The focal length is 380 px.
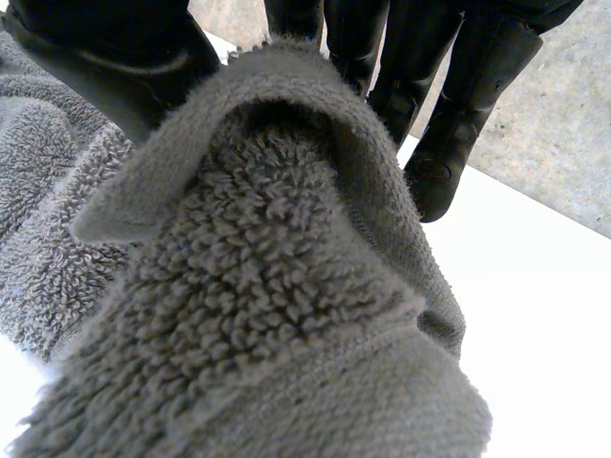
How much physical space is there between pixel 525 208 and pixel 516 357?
31.3 cm

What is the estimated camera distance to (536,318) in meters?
0.351

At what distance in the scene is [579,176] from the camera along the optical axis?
0.551m

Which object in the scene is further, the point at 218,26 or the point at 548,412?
the point at 218,26

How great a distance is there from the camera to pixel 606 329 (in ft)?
1.209

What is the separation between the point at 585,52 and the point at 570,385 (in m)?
0.455

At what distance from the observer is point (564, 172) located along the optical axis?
1.838 feet

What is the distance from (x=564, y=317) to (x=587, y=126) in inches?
12.63

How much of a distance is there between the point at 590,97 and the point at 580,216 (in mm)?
171

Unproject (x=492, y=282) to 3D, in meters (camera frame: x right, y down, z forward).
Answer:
(0.189, 0.057, 0.372)

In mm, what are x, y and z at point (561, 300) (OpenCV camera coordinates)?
(269, 77, 385)

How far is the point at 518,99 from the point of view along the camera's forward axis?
0.568 m

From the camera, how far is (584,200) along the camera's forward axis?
556mm

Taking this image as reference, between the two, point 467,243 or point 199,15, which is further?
point 199,15

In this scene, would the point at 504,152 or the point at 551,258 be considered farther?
the point at 504,152

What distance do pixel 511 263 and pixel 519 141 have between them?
0.268 m

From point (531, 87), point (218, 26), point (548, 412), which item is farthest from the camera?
point (218, 26)

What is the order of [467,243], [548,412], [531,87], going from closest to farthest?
[548,412], [467,243], [531,87]

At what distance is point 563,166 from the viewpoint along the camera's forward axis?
559 mm

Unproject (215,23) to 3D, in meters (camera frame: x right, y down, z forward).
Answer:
(-0.202, -0.471, 0.868)

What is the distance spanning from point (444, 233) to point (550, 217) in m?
0.244

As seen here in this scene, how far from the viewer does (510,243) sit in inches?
17.63

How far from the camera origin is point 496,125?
0.594 metres
